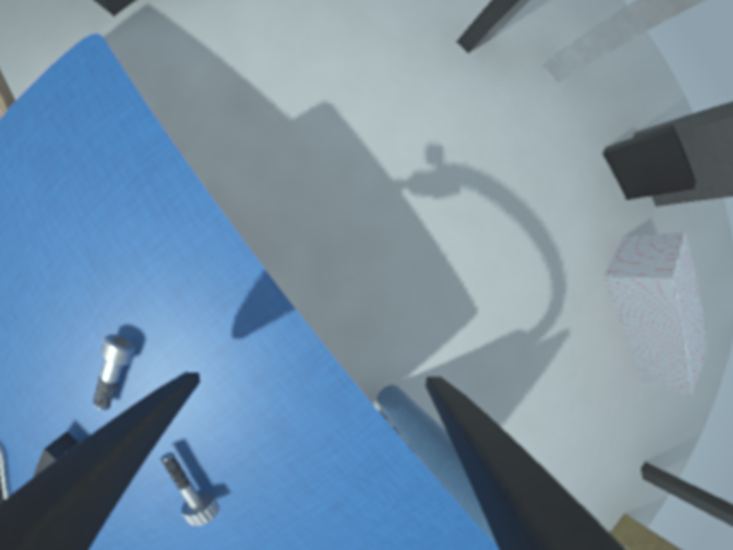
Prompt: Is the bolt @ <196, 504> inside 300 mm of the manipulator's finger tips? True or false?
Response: True

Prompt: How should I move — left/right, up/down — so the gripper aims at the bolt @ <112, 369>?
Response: Left by 109 mm; down by 6 mm

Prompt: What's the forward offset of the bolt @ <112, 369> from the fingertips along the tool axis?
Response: 11 mm

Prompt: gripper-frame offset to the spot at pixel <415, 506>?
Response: Right by 67 mm; down by 125 mm; forward by 37 mm

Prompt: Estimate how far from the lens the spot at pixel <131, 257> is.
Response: 153 mm

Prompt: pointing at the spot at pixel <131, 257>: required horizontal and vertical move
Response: Left by 103 mm; up by 50 mm

